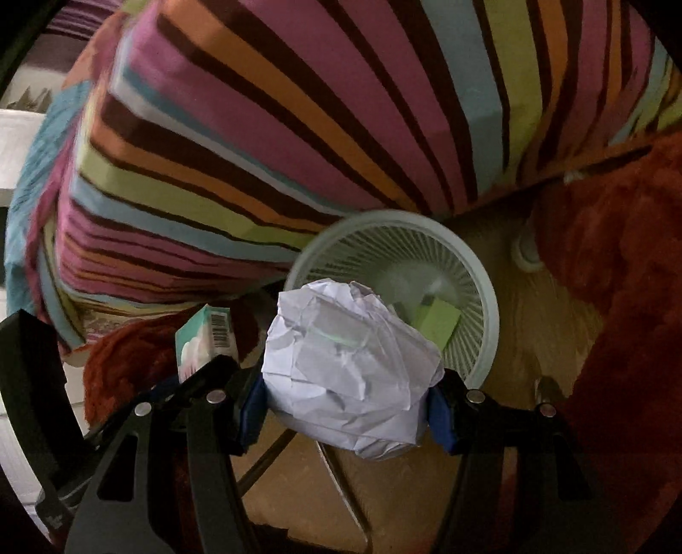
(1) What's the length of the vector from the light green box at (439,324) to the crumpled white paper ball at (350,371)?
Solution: About 14.4 inches
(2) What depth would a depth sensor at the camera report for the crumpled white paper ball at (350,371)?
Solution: About 3.2 inches
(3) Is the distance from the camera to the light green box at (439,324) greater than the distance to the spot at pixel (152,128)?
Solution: Yes
